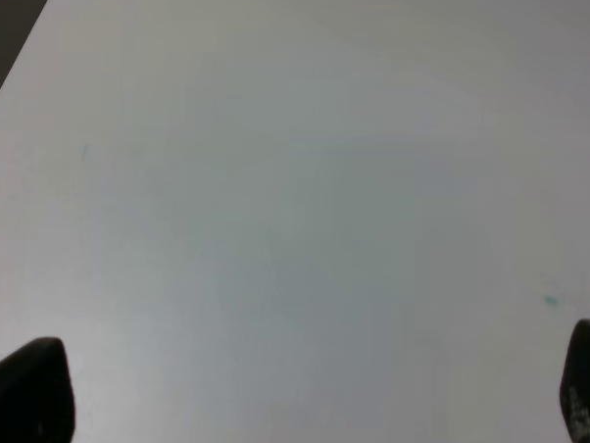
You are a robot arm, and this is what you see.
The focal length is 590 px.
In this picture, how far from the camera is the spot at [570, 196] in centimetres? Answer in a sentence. In this image, the depth of the spot at [570, 196] is roughly 45.1 cm.
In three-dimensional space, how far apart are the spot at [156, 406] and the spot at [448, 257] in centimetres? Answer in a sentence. The distance of the spot at [156, 406] from the spot at [448, 257] is about 21.4 cm.
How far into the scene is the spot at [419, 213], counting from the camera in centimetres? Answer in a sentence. The spot at [419, 213] has a depth from the camera of 43.0 cm.
